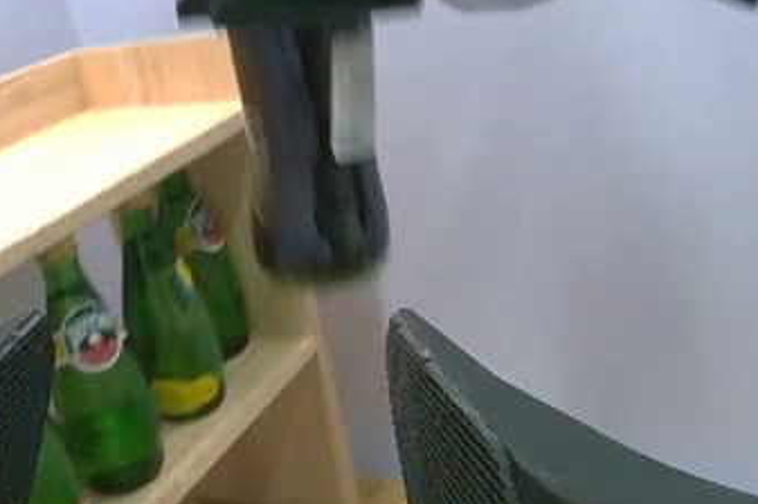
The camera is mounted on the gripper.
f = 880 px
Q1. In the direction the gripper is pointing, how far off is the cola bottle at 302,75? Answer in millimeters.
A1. Looks like 196 mm.

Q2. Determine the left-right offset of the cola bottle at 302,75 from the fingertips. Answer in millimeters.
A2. Around 28 mm right.

